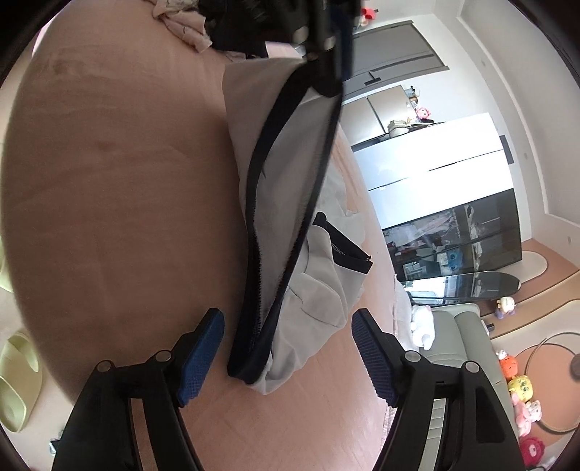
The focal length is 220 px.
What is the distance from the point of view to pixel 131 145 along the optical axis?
9.1 centimetres

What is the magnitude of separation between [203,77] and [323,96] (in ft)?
0.497

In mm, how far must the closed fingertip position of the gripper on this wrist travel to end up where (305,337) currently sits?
44

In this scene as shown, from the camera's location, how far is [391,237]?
1.960 meters

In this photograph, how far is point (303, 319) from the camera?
0.549 ft

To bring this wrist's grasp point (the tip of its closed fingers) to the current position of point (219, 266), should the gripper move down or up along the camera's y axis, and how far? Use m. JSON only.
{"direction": "up", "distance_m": 0.028}

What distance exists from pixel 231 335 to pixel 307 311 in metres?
0.068

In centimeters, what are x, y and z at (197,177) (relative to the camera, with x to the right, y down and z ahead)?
(-6.2, -5.0, 13.5)

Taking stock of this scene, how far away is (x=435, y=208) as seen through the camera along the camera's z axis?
5.478 ft

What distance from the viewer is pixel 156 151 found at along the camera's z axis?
0.107 m

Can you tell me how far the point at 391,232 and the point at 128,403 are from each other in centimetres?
215.4

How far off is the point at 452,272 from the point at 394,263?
0.635 m

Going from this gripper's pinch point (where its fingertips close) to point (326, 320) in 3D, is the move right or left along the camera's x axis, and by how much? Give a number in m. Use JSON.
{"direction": "right", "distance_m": 0.029}

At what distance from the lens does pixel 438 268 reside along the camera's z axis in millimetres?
1845

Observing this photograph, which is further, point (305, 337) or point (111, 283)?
point (305, 337)

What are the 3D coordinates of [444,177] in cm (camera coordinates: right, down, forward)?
(135.0, -65.9, 153.7)

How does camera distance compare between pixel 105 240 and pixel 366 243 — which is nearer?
pixel 105 240

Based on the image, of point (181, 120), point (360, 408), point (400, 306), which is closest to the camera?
point (181, 120)

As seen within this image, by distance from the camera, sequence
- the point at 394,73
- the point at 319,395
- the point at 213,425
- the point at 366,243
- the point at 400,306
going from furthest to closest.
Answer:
the point at 394,73, the point at 400,306, the point at 366,243, the point at 319,395, the point at 213,425

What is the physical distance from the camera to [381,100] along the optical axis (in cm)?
159.0

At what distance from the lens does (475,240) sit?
5.281 ft

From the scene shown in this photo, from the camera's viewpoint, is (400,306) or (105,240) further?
(400,306)

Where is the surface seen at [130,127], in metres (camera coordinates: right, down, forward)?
(-0.094, -0.073, 0.090)

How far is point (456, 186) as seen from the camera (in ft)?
4.960

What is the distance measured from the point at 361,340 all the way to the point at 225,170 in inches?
5.96

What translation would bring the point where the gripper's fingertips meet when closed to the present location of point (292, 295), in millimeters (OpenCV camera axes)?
(0, -4, 36)

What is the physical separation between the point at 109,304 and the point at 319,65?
14.5 centimetres
